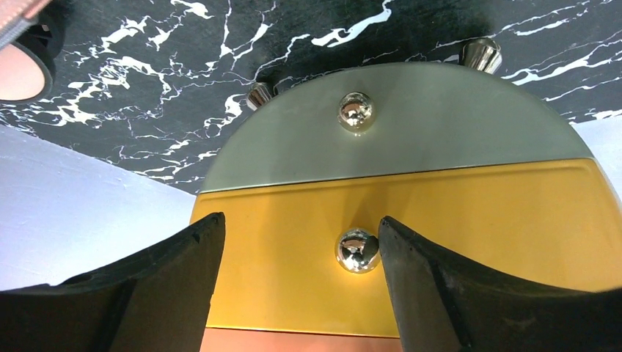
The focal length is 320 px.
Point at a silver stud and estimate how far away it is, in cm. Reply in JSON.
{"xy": [357, 250], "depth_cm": 15.0}
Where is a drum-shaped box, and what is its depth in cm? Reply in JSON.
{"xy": [440, 213], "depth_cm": 15.3}
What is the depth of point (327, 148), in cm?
18.4
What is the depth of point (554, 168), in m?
0.143
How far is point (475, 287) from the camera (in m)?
0.064
